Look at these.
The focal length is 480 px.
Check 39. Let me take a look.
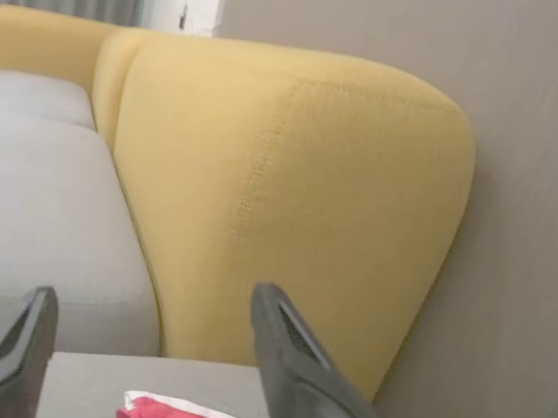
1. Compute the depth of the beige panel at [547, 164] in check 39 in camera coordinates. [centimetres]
Roughly 61.1 cm.
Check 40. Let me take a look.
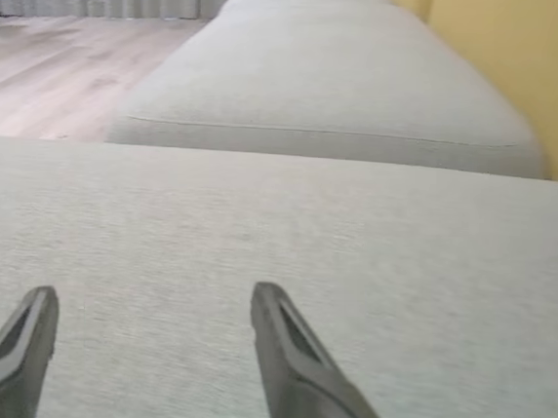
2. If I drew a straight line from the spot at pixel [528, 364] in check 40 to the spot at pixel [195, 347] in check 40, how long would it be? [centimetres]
Roughly 14.3 cm.
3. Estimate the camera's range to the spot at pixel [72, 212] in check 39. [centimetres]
Roughly 78.5 cm.
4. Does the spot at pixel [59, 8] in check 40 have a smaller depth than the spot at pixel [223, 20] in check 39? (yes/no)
No.
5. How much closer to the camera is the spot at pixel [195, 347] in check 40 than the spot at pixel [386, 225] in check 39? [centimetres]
40.1 cm.
